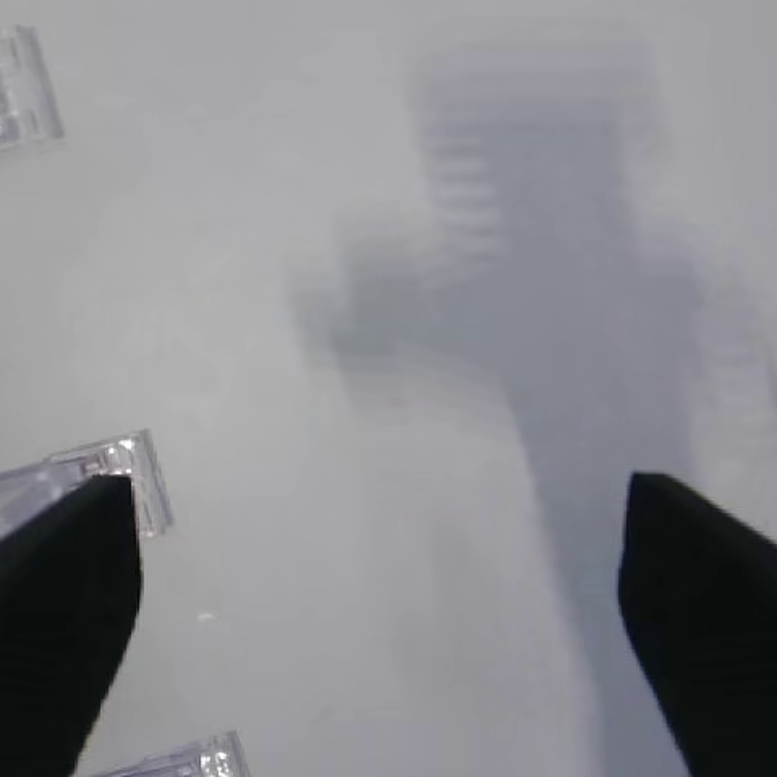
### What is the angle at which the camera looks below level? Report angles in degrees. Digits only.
80

